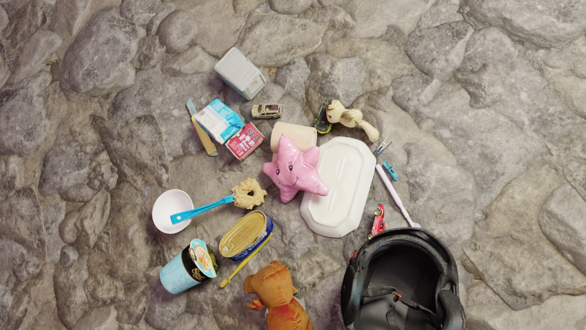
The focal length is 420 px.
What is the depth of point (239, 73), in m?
1.147
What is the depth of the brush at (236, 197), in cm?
109.2
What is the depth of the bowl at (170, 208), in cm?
113.7
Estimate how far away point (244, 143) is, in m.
1.111
